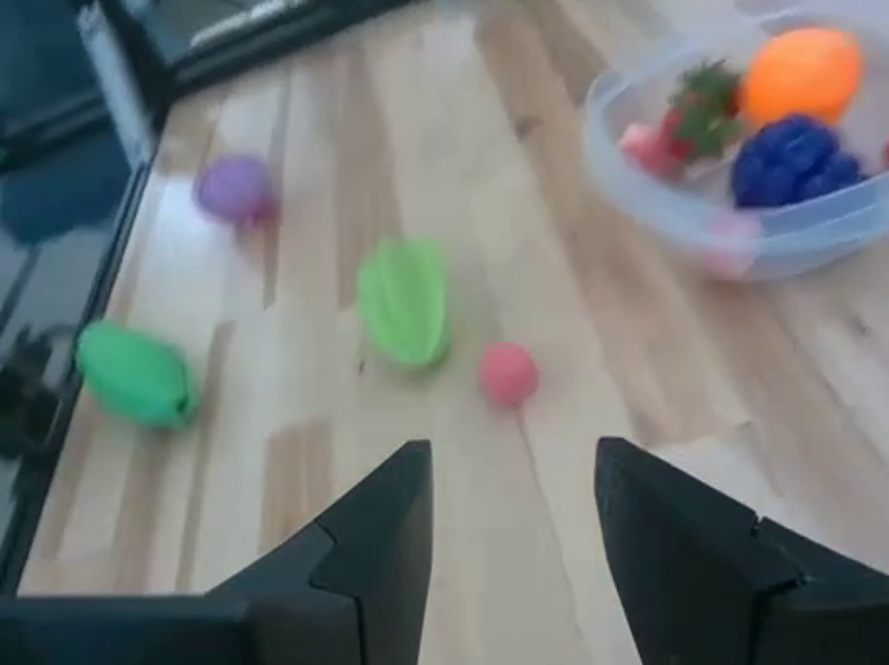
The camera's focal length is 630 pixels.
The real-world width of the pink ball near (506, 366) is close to 2.6 centimeters.
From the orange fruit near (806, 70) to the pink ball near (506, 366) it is 20.8 centimeters.
